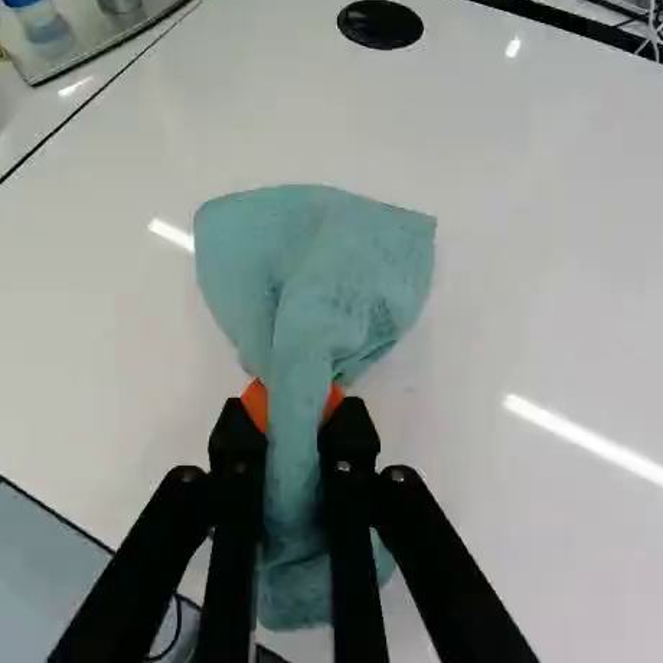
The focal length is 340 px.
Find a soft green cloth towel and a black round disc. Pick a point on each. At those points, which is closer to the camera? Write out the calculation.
Soft green cloth towel: at (313, 273), depth ~ 16.8 cm
Black round disc: at (384, 25), depth ~ 34.9 cm
Comparison: 16.8 < 34.9
Answer: soft green cloth towel
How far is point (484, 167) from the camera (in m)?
0.277
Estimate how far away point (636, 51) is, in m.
0.354
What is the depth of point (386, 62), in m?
0.327
